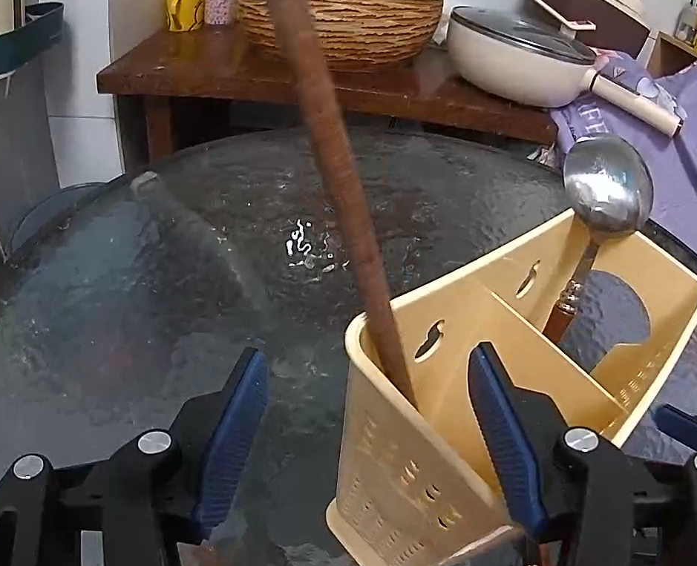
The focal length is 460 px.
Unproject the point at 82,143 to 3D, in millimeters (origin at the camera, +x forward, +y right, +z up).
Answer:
(778, -545, 267)

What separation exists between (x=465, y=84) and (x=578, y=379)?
0.730m

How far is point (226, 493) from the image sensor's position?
0.081 metres

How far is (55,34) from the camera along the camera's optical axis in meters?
0.545

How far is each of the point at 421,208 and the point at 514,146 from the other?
413 millimetres

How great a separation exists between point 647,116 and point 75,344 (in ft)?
2.737

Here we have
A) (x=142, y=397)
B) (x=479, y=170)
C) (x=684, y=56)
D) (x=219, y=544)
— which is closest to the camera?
(x=219, y=544)

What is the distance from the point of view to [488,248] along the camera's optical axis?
40.9cm

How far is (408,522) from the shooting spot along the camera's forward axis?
0.135 metres

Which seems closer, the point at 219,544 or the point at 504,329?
the point at 504,329

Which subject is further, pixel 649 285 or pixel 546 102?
pixel 546 102

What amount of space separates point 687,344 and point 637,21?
796mm

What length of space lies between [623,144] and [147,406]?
0.296 m

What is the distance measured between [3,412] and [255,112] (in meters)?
0.927

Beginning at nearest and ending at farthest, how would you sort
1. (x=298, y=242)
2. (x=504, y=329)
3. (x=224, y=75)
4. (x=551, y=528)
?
(x=551, y=528) → (x=504, y=329) → (x=298, y=242) → (x=224, y=75)

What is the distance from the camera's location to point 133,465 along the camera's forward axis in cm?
7.0

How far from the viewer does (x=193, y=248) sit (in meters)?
0.358

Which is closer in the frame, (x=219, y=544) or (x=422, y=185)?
(x=219, y=544)

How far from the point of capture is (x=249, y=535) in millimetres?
208

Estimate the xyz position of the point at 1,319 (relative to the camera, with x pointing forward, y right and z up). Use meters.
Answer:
(0.269, -0.260, -0.035)

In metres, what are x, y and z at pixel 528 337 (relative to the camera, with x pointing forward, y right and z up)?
(0.159, 0.066, -0.021)

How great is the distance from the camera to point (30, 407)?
230 millimetres

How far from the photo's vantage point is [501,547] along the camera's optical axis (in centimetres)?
21.3
